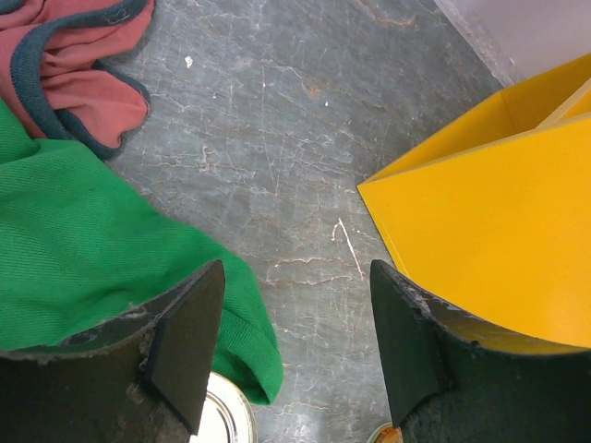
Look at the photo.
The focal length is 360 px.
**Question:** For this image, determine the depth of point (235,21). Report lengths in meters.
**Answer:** 0.336 m

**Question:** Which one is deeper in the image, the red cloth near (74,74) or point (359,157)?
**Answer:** point (359,157)

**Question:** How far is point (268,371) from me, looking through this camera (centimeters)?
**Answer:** 26.0 cm

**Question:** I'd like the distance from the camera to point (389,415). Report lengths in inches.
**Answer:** 14.8 in

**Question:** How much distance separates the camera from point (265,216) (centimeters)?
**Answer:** 32.9 cm

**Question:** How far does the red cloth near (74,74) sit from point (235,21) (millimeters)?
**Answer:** 162 mm

